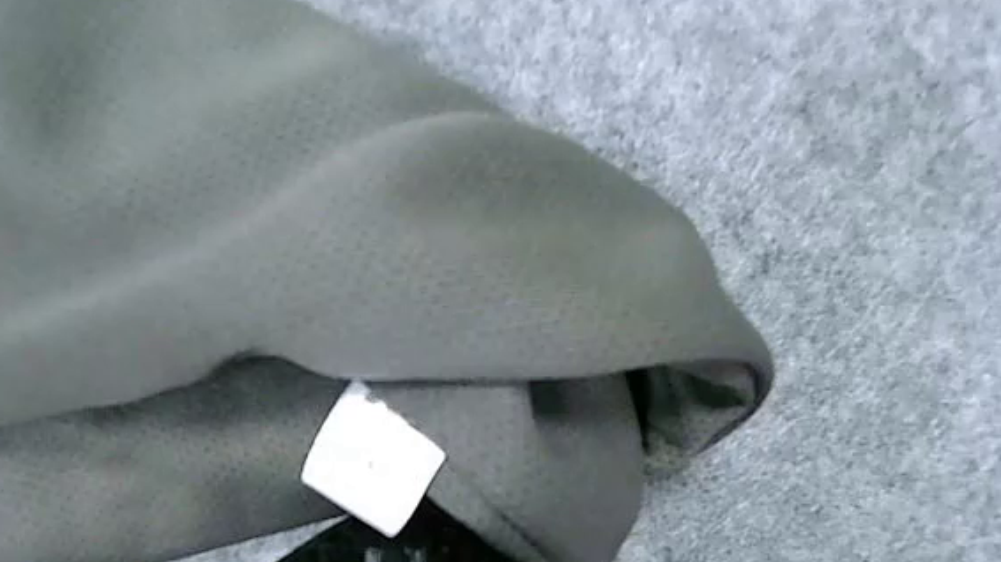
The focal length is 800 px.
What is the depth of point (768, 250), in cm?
13.8
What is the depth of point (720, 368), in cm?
13.4
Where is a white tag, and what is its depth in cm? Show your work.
Location: (372, 460)
Edge pixels: (322, 427), (424, 493)
Span in the image = sqrt((424 - 322)^2 + (493 - 427)^2) = 121 px
Real span: about 2.1 cm
Distance = focal length * real span / span in the image = 800 * 2.1 / 121 = 13.9 cm
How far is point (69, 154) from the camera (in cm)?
12.5
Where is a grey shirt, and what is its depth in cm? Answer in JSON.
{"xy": [246, 246], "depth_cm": 12.1}
